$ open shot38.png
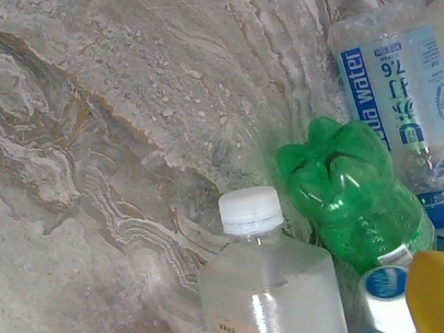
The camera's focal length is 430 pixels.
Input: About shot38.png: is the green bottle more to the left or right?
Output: right
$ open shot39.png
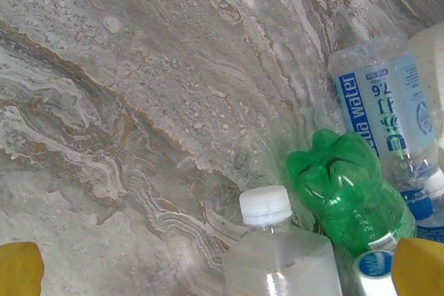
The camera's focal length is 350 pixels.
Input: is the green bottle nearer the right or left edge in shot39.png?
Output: right
